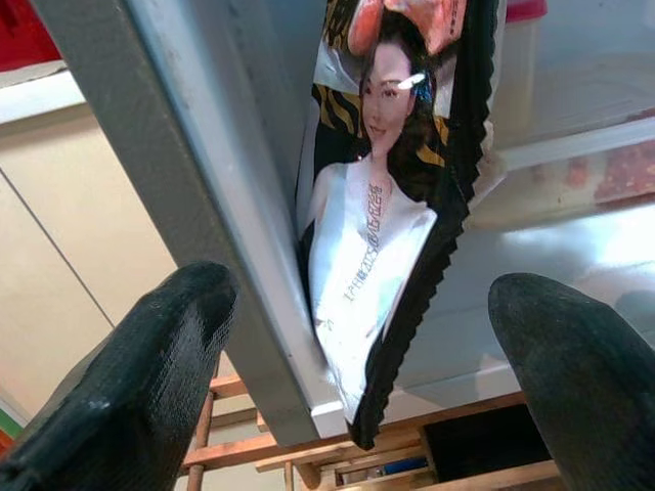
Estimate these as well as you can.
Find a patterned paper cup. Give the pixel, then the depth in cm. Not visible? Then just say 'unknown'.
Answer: unknown
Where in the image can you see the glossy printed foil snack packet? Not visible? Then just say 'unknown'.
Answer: 373,246
